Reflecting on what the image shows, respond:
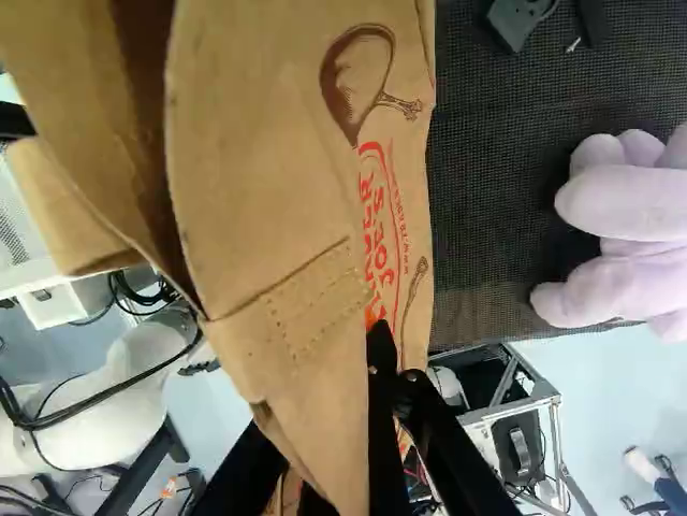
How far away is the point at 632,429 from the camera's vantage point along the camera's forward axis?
53.87 inches

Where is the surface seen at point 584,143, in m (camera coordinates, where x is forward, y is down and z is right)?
(0.345, -0.170, 0.314)

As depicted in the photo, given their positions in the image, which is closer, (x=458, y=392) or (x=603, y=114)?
(x=603, y=114)

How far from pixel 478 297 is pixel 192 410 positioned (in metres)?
1.521

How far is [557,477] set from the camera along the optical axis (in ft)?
2.310

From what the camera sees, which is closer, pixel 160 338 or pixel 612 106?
pixel 612 106

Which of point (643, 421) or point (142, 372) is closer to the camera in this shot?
point (142, 372)

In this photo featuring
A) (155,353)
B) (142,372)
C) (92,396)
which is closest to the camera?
(92,396)

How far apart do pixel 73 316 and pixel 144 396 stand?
0.302 m

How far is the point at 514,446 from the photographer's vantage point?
2.230ft

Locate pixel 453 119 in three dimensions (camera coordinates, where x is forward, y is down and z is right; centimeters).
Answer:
(35.0, -20.3, 13.5)

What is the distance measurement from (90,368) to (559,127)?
1.913 metres

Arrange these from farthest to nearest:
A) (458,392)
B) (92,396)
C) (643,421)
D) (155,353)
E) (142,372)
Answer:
1. (643,421)
2. (458,392)
3. (155,353)
4. (142,372)
5. (92,396)

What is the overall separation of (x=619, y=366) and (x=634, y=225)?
149.7cm

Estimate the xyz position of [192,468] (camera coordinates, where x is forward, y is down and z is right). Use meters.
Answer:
(1.443, 1.145, -0.927)

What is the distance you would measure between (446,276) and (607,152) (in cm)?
26.0

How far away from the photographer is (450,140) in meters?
0.358

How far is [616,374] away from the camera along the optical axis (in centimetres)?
125.4

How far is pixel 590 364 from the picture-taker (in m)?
1.234

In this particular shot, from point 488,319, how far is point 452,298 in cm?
8.1

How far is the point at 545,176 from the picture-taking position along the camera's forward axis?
0.374 metres

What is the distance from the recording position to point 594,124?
0.349 m

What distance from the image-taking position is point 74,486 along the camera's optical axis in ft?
4.418
